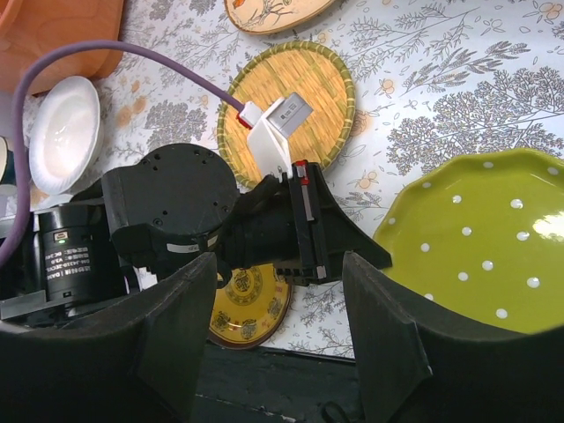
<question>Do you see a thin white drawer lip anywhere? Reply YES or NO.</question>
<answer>NO</answer>
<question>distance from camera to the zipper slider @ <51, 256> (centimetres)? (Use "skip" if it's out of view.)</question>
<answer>skip</answer>
